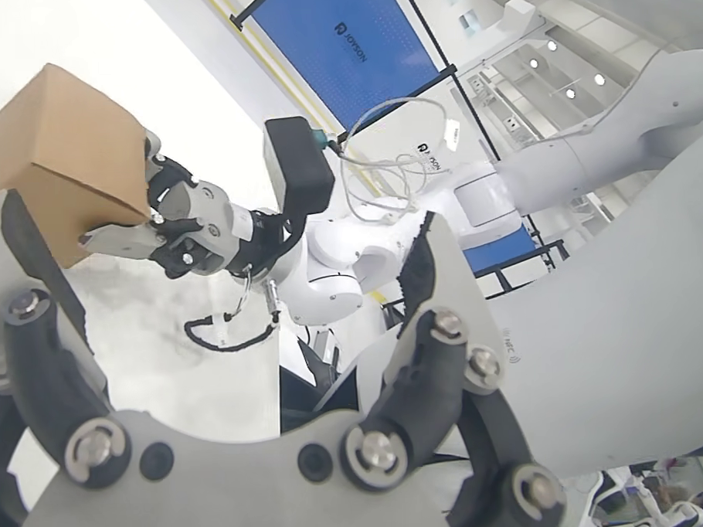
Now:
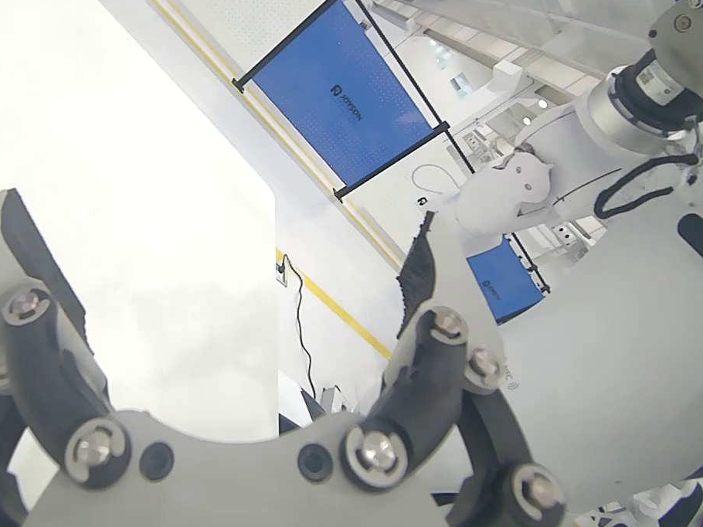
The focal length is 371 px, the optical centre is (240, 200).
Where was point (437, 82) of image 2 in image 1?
[446, 19]
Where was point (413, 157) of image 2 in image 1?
[417, 101]
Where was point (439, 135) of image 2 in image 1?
[445, 79]
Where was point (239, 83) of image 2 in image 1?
[237, 20]
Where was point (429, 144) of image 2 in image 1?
[434, 88]
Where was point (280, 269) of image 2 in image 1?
hidden
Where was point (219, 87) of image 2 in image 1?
[215, 24]
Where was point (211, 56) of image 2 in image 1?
out of view
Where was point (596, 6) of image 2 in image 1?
out of view
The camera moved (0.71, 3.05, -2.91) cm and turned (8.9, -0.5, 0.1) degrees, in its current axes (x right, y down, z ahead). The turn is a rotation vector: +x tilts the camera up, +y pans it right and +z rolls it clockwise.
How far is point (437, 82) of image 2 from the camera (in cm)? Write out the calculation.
Same point in image 1: (446, 19)
Lens distortion: small
Without the rotation = (446, 19) rotated by (-8.9, 0.5, -0.1) degrees = (437, 85)
Parallax in y = 85 − 82 = 3 px, too small to triangulate
Depth ≈ 589.9 cm
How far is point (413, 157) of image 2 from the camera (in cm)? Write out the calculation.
Same point in image 1: (417, 101)
Lens distortion: small
Without the rotation = (417, 101) rotated by (-8.9, 0.5, -0.1) degrees = (416, 160)
Parallax in x = 416 − 413 = 3 px, too small to triangulate
Depth ≈ 335.0 cm
